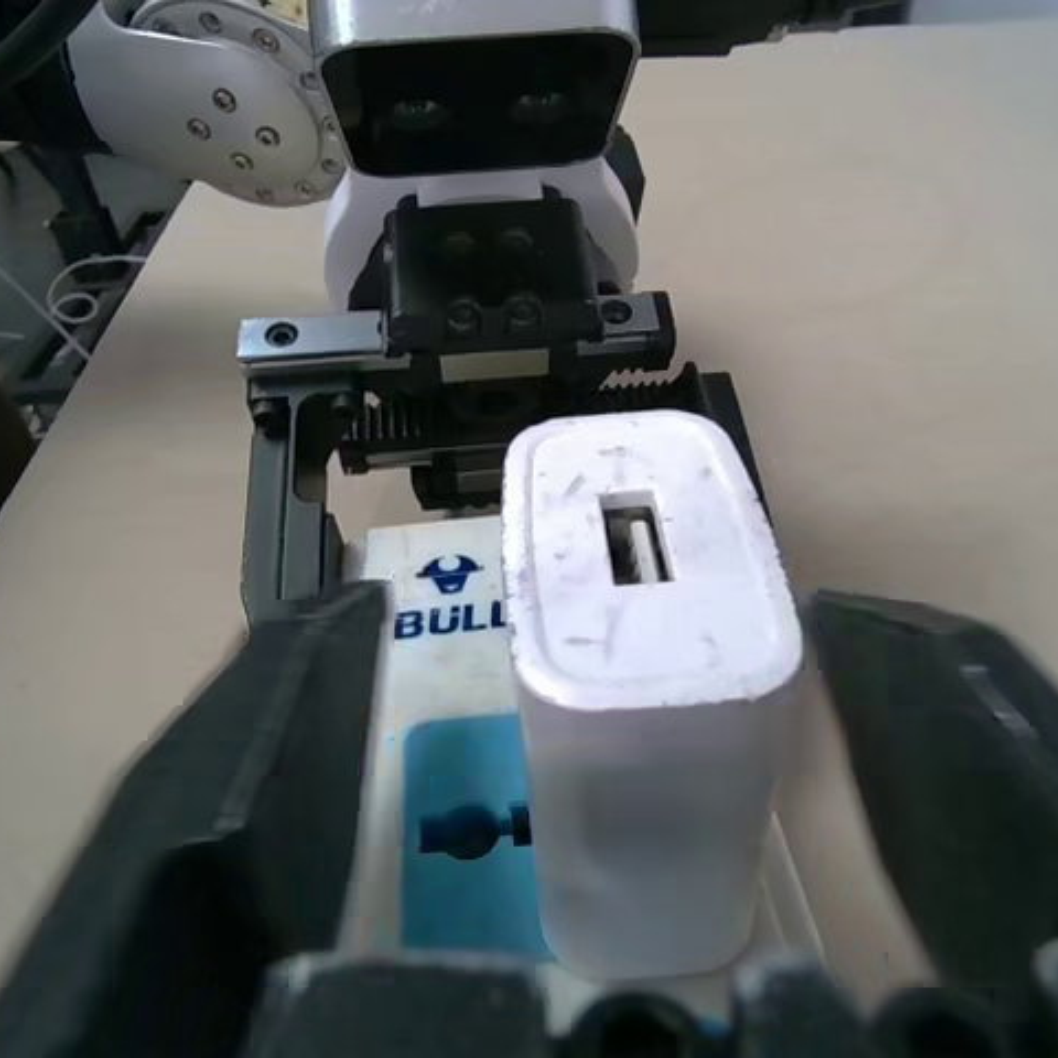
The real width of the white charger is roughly 2.5 centimetres.
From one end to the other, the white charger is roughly 6.3 centimetres.
